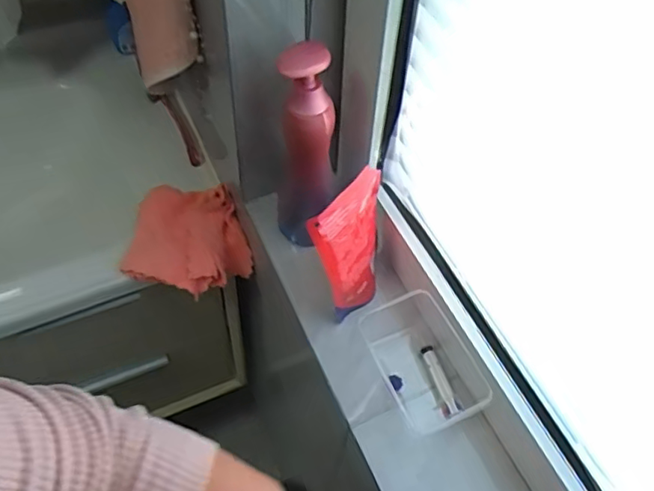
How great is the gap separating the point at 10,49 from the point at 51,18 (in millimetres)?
77

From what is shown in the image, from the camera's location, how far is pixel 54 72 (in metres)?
0.905

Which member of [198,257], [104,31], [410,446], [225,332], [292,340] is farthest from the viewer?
[292,340]

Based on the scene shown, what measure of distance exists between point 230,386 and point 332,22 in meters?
0.809

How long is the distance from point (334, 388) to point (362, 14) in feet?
1.183

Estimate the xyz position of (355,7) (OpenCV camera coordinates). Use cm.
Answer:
(2.6, -21.6, 53.7)

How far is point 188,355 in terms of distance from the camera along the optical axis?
1.016 meters

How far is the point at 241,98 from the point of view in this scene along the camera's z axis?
61.6cm

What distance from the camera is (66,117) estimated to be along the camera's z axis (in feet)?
3.034

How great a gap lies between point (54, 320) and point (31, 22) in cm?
44.6

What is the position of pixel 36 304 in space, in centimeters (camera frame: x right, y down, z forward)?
(-35.1, 7.1, 71.6)

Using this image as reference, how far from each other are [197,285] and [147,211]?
0.357 feet

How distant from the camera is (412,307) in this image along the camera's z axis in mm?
645

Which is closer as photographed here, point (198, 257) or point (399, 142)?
point (399, 142)

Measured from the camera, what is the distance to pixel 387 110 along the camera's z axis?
555mm

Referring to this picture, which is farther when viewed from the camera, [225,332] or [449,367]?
[225,332]

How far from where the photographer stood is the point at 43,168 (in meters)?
0.948

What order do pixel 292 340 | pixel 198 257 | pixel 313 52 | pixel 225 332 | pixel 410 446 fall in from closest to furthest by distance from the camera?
pixel 313 52 → pixel 410 446 → pixel 198 257 → pixel 225 332 → pixel 292 340

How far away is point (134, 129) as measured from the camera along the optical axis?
3.101 feet

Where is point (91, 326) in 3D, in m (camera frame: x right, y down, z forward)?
(-0.318, 0.110, 0.801)

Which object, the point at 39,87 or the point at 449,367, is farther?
the point at 39,87

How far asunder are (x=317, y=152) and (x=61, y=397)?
0.317 metres

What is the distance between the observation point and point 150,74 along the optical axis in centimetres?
62.4
